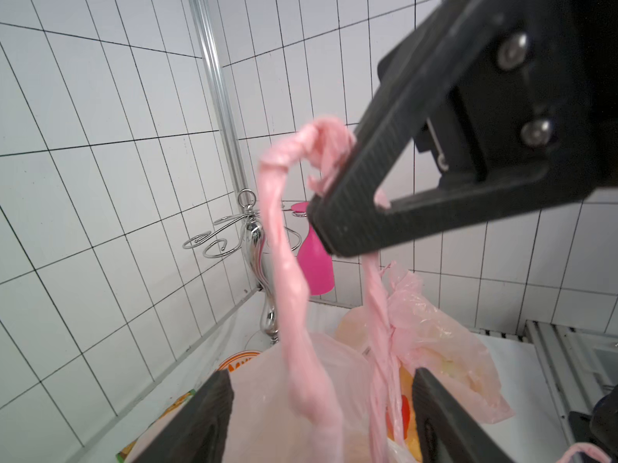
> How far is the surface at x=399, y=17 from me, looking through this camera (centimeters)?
47.1 centimeters
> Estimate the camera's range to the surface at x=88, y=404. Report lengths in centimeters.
48.4 centimeters
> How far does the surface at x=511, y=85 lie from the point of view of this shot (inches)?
2.7 inches
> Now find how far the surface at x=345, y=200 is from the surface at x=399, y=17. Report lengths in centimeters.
56.2 centimeters
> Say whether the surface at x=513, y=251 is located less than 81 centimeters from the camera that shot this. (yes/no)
yes
